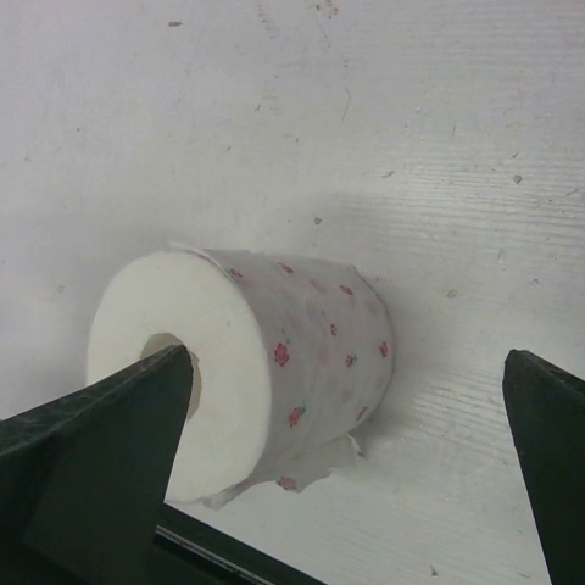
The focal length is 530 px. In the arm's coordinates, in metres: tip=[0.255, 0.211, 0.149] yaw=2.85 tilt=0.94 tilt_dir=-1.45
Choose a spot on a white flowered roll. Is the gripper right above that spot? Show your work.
White flowered roll: at (276, 319)
Going straight down, the gripper lands at: (481, 317)
Gap right in the image ≈ -0.057 m
Gap up in the image ≈ 0.005 m
Image right, in the arm's axes = (cos(yaw), sin(yaw)) = (cos(2.85), sin(2.85)) = (-0.958, 0.287)
Image up, in the arm's axes = (-sin(yaw), cos(yaw)) = (-0.287, -0.958)
Move = gap right · image right + gap up · image up = -0.057 · (-0.958, 0.287) + 0.005 · (-0.287, -0.958) = (0.053, -0.021) m
Target = tip + move = (0.255, 0.211) + (0.053, -0.021) = (0.308, 0.190) m
Length of the move = √(0.053² + (-0.021)²) = 0.057 m
Lined up (within 0.02 m)? 0.057 ≥ 0.02, so no
